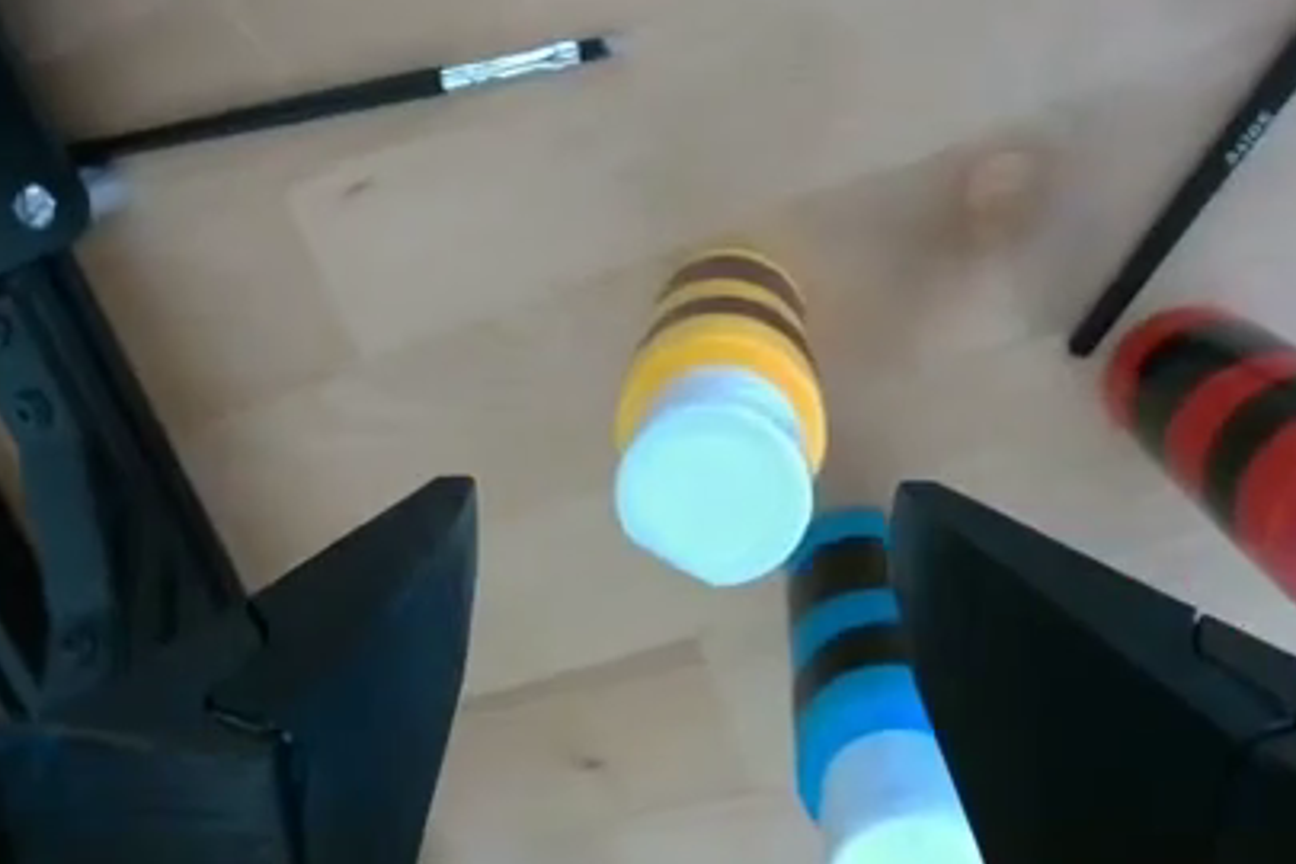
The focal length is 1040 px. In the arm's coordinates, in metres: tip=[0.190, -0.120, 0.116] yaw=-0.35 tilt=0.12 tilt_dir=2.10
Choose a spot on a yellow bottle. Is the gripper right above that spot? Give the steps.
Yellow bottle: pixel (718, 414)
Where the gripper would land: (683, 415)
Offset right in the image: about 0.005 m
Offset up in the image: about 0.001 m
Image right, in the arm's axes = (cos(yaw), sin(yaw)) = (cos(-0.35), sin(-0.35)) = (0.939, -0.343)
Image up, in the arm's axes = (-sin(yaw), cos(yaw)) = (0.343, 0.939)
Move = offset right * image right + offset up * image up = 0.005 * (0.939, -0.343) + 0.001 * (0.343, 0.939) = (0.005, -0.001) m
New position = tip + move = (0.190, -0.120) + (0.005, -0.001) = (0.195, -0.121) m
Distance to move = sqrt(0.005^2 + (-0.001)^2) = 0.005 m
Lined up (within 0.02 m)? 0.005 < 0.02, so yes
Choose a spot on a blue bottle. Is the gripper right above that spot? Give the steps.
Blue bottle: pixel (859, 686)
Where the gripper would land: (683, 415)
Offset right in the image: about 0.032 m
Offset up in the image: about -0.060 m
Image right, in the arm's axes = (cos(yaw), sin(yaw)) = (cos(-0.35), sin(-0.35)) = (0.939, -0.343)
Image up, in the arm's axes = (-sin(yaw), cos(yaw)) = (0.343, 0.939)
Move = offset right * image right + offset up * image up = 0.032 * (0.939, -0.343) + (-0.060) * (0.343, 0.939) = (0.009, -0.067) m
New position = tip + move = (0.190, -0.120) + (0.009, -0.067) = (0.199, -0.187) m
Distance to move = sqrt(0.009^2 + (-0.067)^2) = 0.068 m
Lined up (within 0.02 m)? 0.068 >= 0.02, so no
